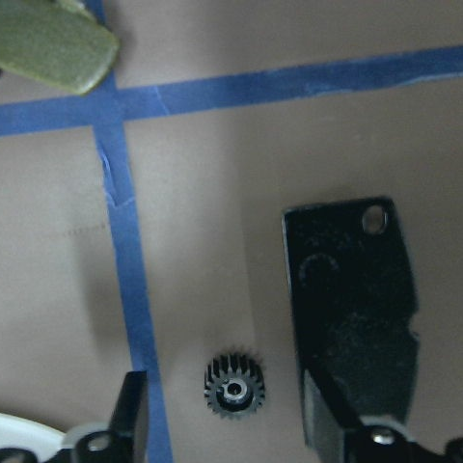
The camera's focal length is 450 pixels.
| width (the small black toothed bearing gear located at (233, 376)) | 24 millimeters |
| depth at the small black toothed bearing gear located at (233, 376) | 173 millimeters |
